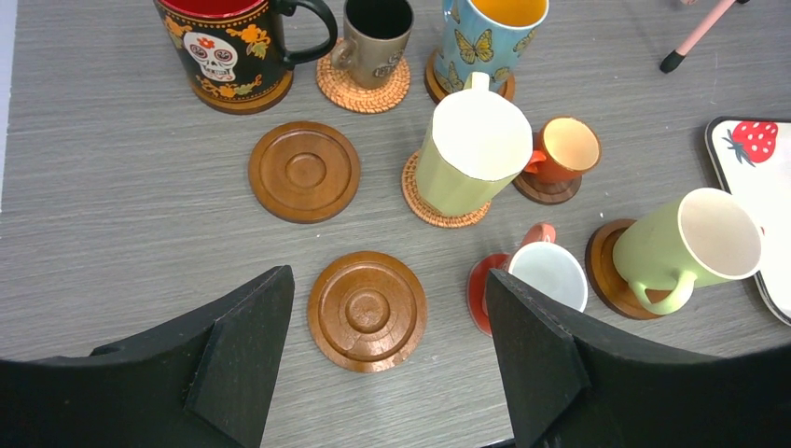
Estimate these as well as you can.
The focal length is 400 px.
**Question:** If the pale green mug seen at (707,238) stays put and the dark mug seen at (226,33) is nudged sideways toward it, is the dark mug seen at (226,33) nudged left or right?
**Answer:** Right

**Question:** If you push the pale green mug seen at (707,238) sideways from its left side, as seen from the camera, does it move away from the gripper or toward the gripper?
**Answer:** Away from the gripper

